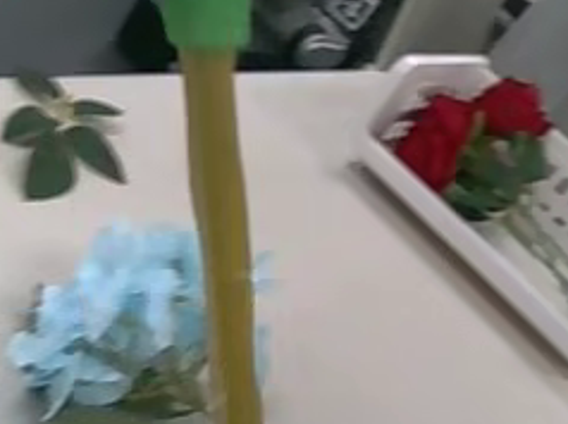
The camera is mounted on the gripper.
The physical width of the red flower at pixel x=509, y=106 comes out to sixty-five millimetres.
